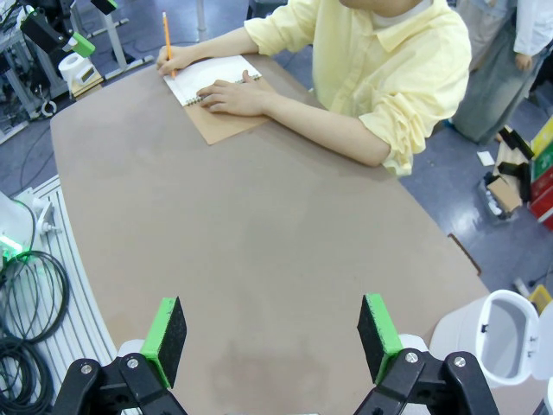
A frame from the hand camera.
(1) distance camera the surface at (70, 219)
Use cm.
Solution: Looks like 51.5 centimetres.
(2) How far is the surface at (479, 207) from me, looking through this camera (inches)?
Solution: Its depth is about 66.6 inches.
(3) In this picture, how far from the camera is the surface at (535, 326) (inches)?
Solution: Its depth is about 12.8 inches.
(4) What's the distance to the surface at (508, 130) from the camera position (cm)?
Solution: It's 202.6 centimetres away.
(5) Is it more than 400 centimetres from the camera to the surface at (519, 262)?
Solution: No
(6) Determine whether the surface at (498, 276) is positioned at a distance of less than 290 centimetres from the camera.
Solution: Yes
